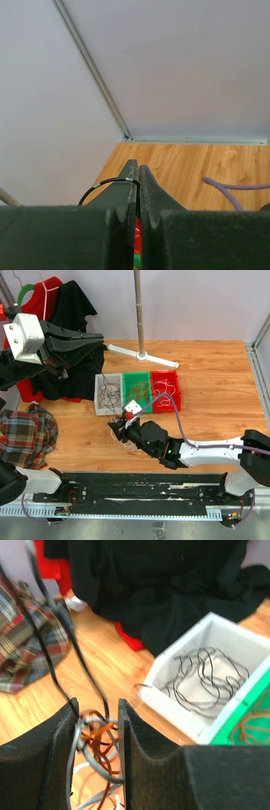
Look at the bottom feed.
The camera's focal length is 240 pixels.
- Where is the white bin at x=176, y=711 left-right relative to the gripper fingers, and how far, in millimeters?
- Around 100 mm to the right.
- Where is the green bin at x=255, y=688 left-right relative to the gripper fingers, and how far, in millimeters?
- Around 189 mm to the right.
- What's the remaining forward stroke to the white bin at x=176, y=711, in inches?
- 3.7 in along the approach axis.
